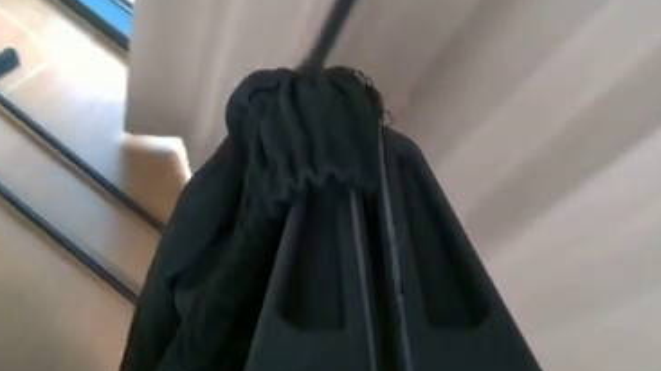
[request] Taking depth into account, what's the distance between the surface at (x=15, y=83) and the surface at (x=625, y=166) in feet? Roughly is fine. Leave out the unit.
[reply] 4
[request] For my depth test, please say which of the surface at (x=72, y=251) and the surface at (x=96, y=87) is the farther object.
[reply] surface at (x=96, y=87)
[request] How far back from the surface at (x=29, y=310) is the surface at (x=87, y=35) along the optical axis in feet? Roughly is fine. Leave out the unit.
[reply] 1
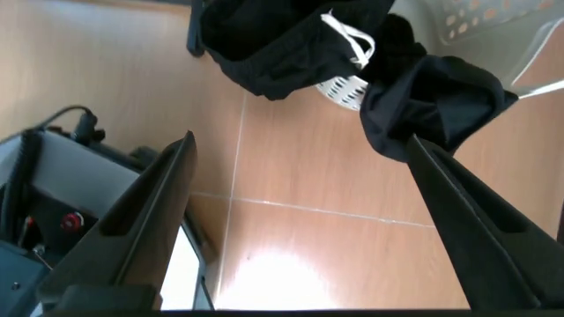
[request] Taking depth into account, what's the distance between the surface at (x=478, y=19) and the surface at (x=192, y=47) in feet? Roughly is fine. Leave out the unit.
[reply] 2
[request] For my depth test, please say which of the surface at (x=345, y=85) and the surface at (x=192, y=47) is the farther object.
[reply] surface at (x=192, y=47)
